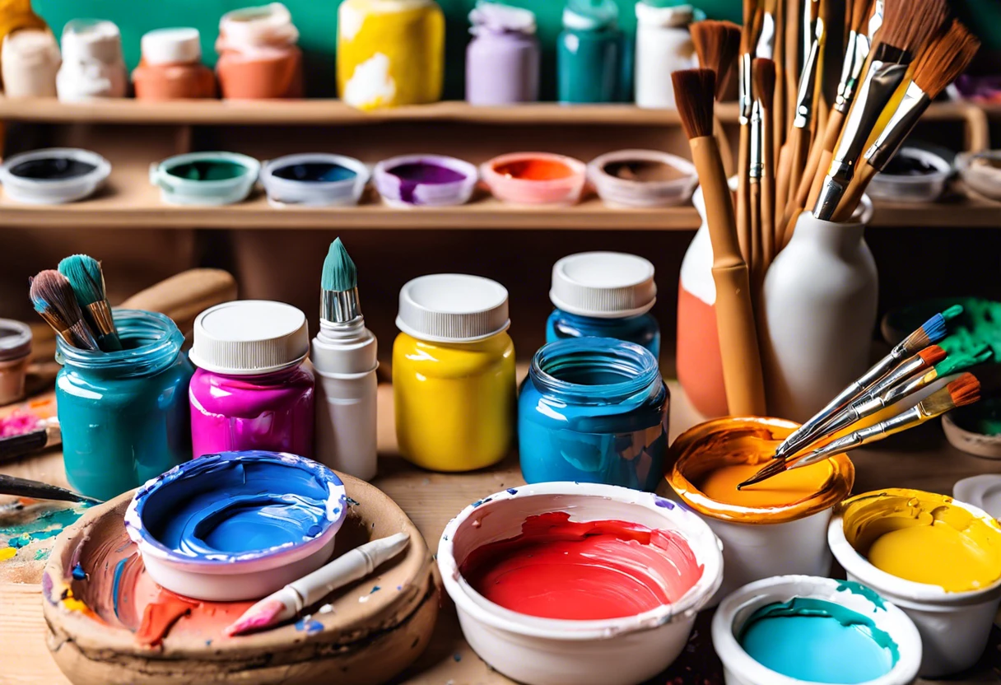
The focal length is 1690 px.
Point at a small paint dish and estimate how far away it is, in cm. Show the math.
Pixel: (237, 523)
Endpoints: (133, 539), (346, 505)
Size in pixels = √((346 − 133)² + (539 − 505)²) = 216 px
Actual size ≈ 8.6 cm
Depth = focal length × actual size ÷ size in pixels = 1690 × 8.6 ÷ 216 = 67.3 cm
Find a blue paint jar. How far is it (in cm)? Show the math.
Pixel: (124, 406)
Endpoints: (100, 498), (151, 311)
Size in pixels = √((151 − 100)² + (498 − 311)²) = 194 px
Actual size ≈ 8.2 cm
Depth = focal length × actual size ÷ size in pixels = 1690 × 8.2 ÷ 194 = 71.4 cm
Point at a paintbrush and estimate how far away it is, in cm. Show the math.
Pixel: (722, 249)
Endpoints: (691, 69), (751, 415)
Size in pixels = √((751 − 691)² + (415 − 69)²) = 351 px
Actual size ≈ 15.4 cm
Depth = focal length × actual size ÷ size in pixels = 1690 × 15.4 ÷ 351 = 74.1 cm
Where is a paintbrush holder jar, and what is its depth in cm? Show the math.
Pixel: (818, 316)
Endpoints: (796, 419), (835, 222)
Size in pixels = √((835 − 796)² + (419 − 222)²) = 201 px
Actual size ≈ 8.9 cm
Depth = focal length × actual size ÷ size in pixels = 1690 × 8.9 ÷ 201 = 74.8 cm
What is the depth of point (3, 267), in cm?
87.4
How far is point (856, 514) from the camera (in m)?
0.68
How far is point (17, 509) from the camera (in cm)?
72.0
